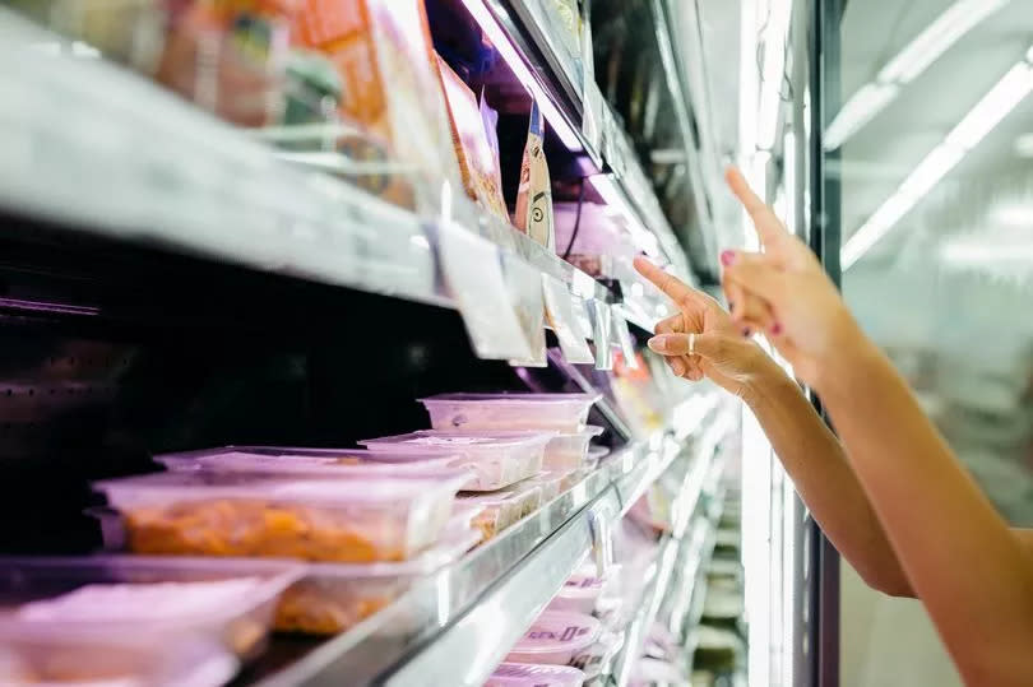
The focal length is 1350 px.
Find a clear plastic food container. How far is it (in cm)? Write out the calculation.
Pixel: (282, 514)
Edge pixels: (109, 501), (448, 516)
Apparent span = √((448 - 109)² + (516 - 501)²) = 339 px
Actual span ≈ 18.4 cm
Distance from the camera = focal length × actual span / apparent span = 1350 × 18.4 / 339 = 73.3 cm
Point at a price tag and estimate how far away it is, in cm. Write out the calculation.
Pixel: (481, 293)
Edge pixels: (449, 223), (509, 358)
Apparent span = √((509 - 449)² + (358 - 223)²) = 148 px
Actual span ≈ 8.8 cm
Distance from the camera = focal length × actual span / apparent span = 1350 × 8.8 / 148 = 80.3 cm
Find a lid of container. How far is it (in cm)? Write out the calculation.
Pixel: (279, 487)
Edge pixels: (93, 484), (468, 479)
Apparent span = √((468 - 93)² + (484 - 479)²) = 375 px
Actual span ≈ 20.6 cm
Distance from the camera = focal length × actual span / apparent span = 1350 × 20.6 / 375 = 74.2 cm
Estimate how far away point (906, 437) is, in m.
0.793
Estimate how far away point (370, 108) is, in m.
0.729
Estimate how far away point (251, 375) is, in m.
1.073
